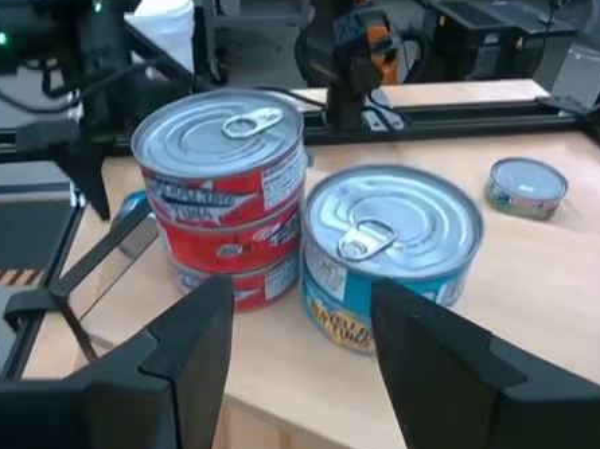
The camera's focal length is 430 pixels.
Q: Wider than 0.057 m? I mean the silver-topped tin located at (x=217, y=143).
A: yes
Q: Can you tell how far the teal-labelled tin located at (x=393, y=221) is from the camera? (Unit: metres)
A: Around 0.211 m.
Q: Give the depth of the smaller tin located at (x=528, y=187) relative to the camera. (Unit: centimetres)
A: Roughly 50.5 cm.
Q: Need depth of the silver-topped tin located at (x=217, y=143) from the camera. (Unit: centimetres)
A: 20.7 cm from the camera.
